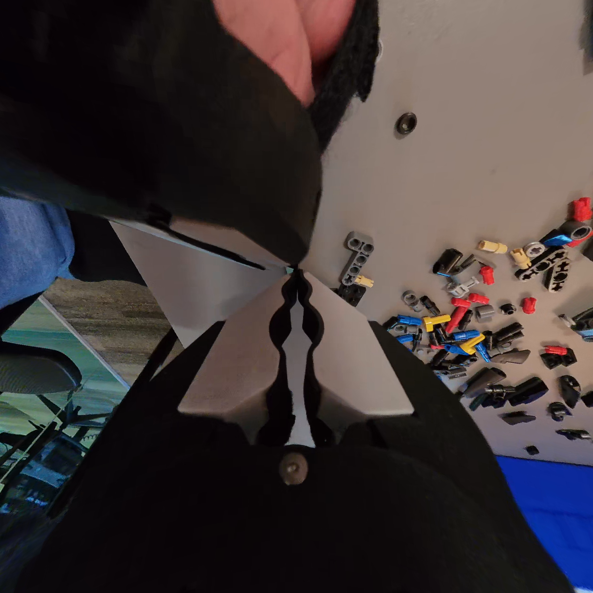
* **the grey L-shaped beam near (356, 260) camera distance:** 14.4 centimeters
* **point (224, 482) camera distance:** 4.7 centimeters
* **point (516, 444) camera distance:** 27.3 centimeters
